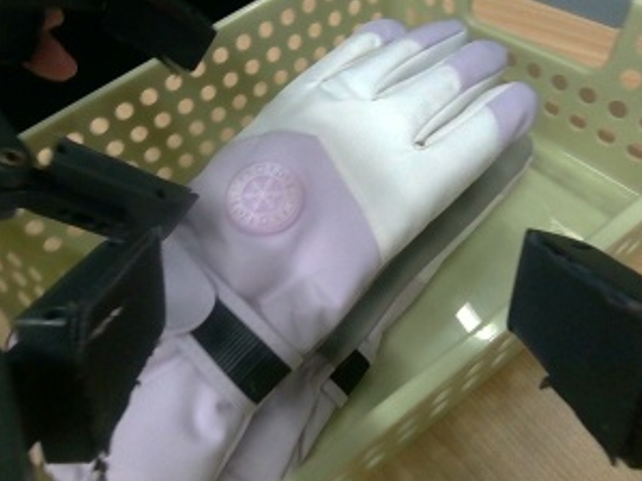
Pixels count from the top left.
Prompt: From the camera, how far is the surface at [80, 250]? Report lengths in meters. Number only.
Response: 0.256

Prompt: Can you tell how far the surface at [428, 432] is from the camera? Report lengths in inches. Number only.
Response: 7.3

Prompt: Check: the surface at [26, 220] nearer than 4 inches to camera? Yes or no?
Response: No

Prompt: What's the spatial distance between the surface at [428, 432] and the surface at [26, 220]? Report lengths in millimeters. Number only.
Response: 218

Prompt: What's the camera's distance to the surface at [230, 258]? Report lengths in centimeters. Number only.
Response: 16.8

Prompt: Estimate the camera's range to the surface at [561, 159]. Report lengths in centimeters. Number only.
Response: 25.0

